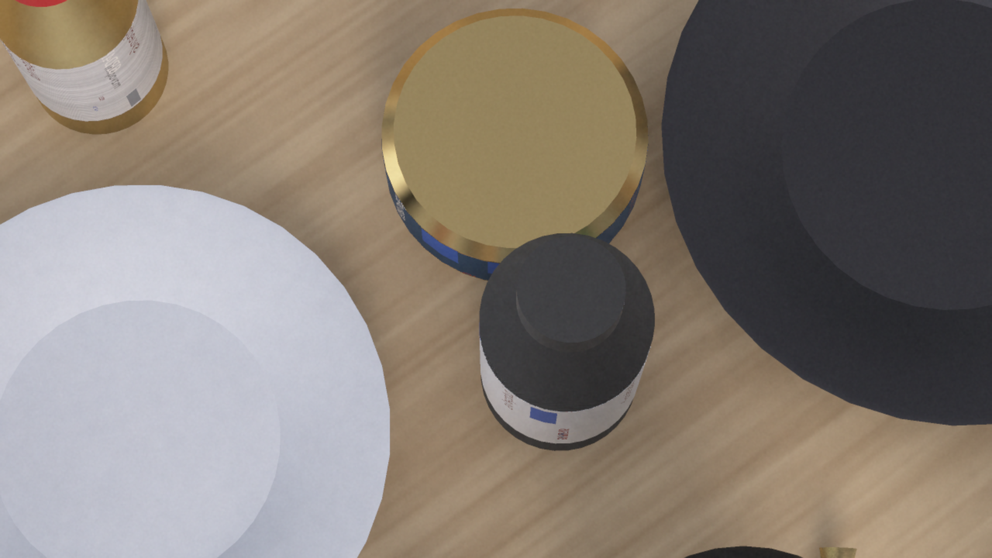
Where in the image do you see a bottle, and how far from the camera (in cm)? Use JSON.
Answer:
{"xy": [563, 340], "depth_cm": 62.3}

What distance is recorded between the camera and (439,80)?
0.728 meters

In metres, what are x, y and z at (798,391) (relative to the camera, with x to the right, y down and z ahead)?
(0.098, 0.036, 0.740)

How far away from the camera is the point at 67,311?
74.1cm

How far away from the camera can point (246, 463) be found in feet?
2.396

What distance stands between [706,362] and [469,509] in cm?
9.1

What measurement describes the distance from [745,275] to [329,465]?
146 mm

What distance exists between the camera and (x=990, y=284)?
744mm

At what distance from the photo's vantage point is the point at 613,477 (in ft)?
2.407

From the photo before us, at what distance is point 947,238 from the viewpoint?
748 millimetres

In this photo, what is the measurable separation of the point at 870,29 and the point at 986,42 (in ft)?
0.128

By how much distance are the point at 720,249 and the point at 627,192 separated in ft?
0.123

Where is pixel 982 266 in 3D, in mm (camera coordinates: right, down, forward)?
(159, -4, 746)

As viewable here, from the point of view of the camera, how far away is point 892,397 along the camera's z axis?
0.721 metres

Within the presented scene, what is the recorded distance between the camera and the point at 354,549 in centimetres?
71.3
